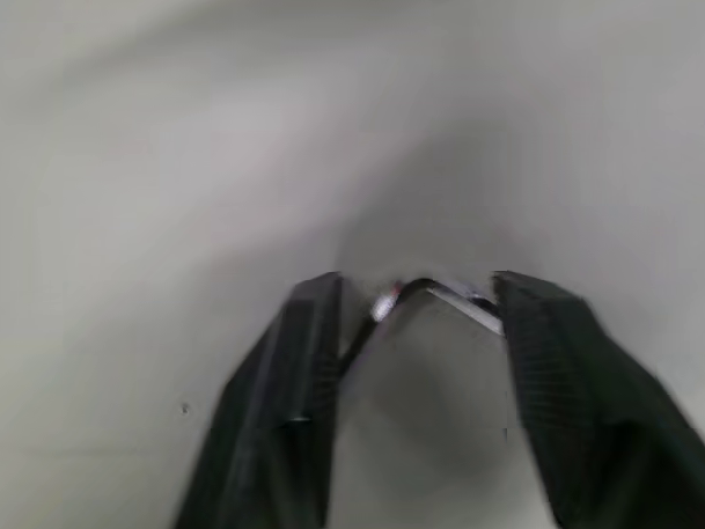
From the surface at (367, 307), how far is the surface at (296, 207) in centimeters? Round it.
~3 centimetres
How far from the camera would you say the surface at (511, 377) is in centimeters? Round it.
~9 centimetres
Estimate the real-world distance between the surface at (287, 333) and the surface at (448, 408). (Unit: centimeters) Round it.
~4 centimetres
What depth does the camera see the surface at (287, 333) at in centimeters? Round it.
~7 centimetres
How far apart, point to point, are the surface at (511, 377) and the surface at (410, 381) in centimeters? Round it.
~2 centimetres
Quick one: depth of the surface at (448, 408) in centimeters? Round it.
~9 centimetres
